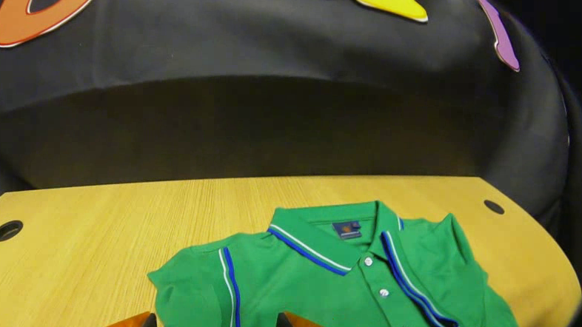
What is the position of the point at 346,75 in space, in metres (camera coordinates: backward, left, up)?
(-0.316, -0.086, 0.142)

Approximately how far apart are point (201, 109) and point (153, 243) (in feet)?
0.65

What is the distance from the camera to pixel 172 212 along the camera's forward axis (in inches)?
9.64

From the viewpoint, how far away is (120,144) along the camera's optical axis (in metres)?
0.27

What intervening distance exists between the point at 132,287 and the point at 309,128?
0.31 m

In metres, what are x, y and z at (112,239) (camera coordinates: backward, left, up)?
(-0.183, 0.182, -0.087)

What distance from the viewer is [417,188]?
1.329 ft

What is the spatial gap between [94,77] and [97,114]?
0.203 feet

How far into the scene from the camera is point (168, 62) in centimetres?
24.3

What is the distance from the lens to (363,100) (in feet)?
1.13

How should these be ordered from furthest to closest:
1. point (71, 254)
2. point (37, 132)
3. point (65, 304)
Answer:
point (37, 132), point (71, 254), point (65, 304)

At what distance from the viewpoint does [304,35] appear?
27.6 cm

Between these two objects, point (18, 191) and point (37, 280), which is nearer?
point (37, 280)

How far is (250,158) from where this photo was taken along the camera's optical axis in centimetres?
33.7

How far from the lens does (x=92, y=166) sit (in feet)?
0.87

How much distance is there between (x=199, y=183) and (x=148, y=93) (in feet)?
0.53

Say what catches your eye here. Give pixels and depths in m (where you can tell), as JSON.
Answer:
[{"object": "pale wood-grain worktop", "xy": [84, 240], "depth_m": 0.168}, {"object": "green knit polo shirt", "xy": [314, 298]}]
